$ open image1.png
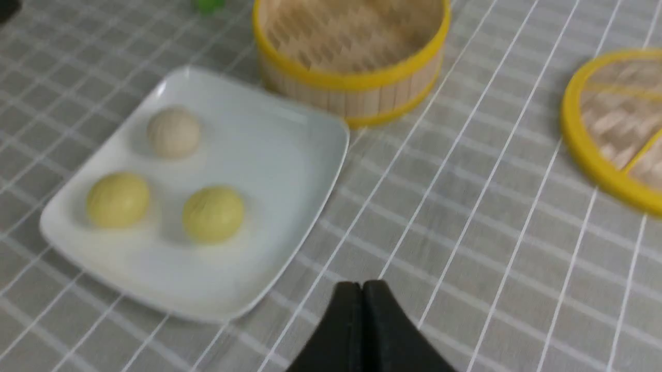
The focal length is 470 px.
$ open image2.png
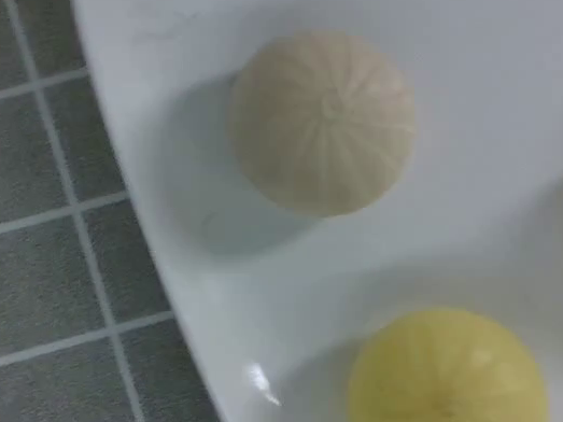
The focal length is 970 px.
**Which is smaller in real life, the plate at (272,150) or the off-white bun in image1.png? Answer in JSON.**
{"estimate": "off-white bun"}

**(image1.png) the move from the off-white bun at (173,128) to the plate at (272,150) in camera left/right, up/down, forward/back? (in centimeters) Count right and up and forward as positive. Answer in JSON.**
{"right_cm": 9.6, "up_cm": -2.0, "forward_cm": 2.7}

